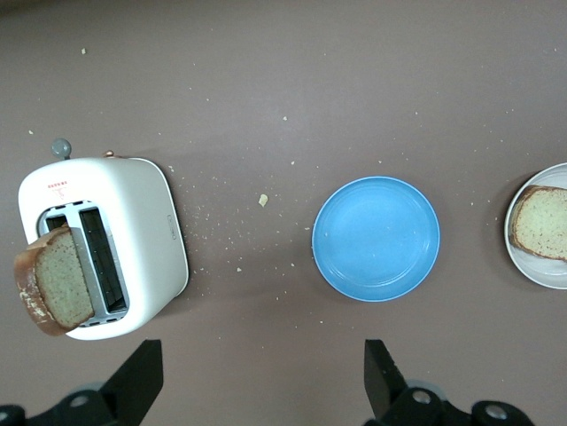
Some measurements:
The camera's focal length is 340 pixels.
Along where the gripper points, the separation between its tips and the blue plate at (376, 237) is 0.387 m.
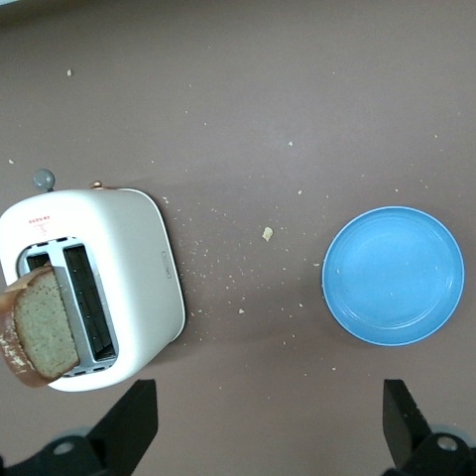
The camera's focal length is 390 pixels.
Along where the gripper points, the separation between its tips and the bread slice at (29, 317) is 0.192 m.
